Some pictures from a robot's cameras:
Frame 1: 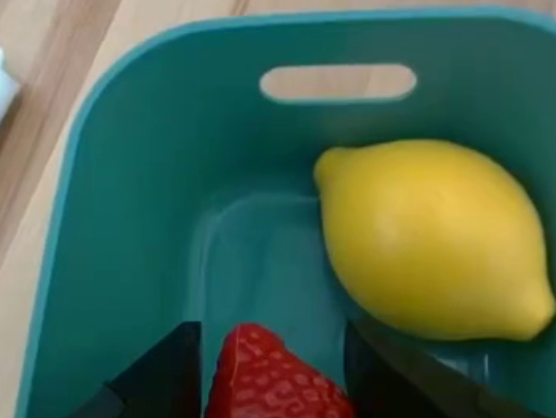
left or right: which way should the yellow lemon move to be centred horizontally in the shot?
Left
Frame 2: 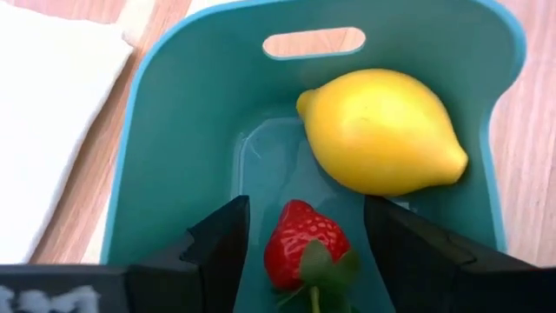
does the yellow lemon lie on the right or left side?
Right
